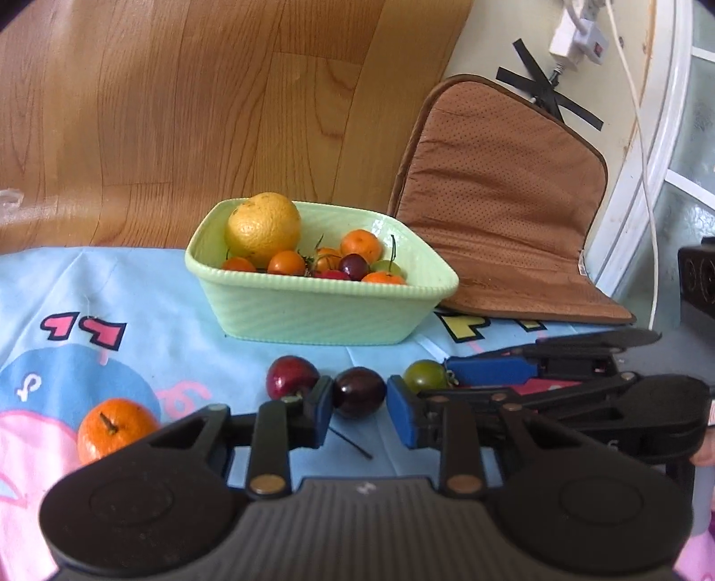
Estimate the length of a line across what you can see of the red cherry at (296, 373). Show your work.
True size: about 2.7 cm
Endpoints: (265, 381), (317, 369)
Size in pixels = sqrt((317 - 265)^2 + (381 - 369)^2) = 53 px
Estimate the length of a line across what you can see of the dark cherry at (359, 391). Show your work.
True size: about 2.4 cm
Endpoints: (359, 367), (359, 418)
Size in pixels = 418 - 367 = 51 px
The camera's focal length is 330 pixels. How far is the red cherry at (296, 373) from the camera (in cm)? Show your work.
Depth = focal length * true size / size in pixels = 330 * 2.7 / 53 = 16.8 cm
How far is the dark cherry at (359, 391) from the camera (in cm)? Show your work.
Depth = focal length * true size / size in pixels = 330 * 2.4 / 51 = 15.5 cm
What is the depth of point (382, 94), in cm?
29.4
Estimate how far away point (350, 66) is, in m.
0.262
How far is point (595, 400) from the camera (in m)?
0.111
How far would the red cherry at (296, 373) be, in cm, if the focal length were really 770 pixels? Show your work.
Depth = focal length * true size / size in pixels = 770 * 2.7 / 53 = 39.2 cm
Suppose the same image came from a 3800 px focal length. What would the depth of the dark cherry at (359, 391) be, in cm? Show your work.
Depth = focal length * true size / size in pixels = 3800 * 2.4 / 51 = 178.8 cm
